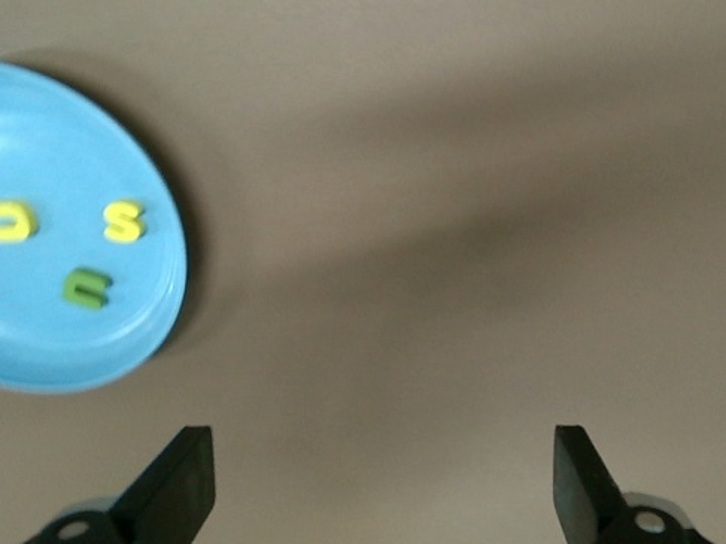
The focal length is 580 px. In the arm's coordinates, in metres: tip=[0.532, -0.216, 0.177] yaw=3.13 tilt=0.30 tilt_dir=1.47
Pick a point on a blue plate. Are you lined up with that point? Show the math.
Blue plate: pixel (24, 139)
Where the gripper would land: (411, 208)
Error right in the picture ~ -0.214 m
Error up in the picture ~ 0.045 m
Picture right, in the arm's axes = (cos(yaw), sin(yaw)) = (cos(3.13), sin(3.13)) = (-1.000, 0.012)
Picture up, in the arm's axes = (-sin(yaw), cos(yaw)) = (-0.012, -1.000)
Move = error right * picture right + error up * picture up = -0.214 * (-1.000, 0.012) + 0.045 * (-0.012, -1.000) = (0.213, -0.048) m
Goal = tip + move = (0.532, -0.216) + (0.213, -0.048) = (0.745, -0.264) m
Length of the move = sqrt(0.213**2 + (-0.048)**2) = 0.218 m
Lined up (within 0.02 m)? 0.218 >= 0.02, so no
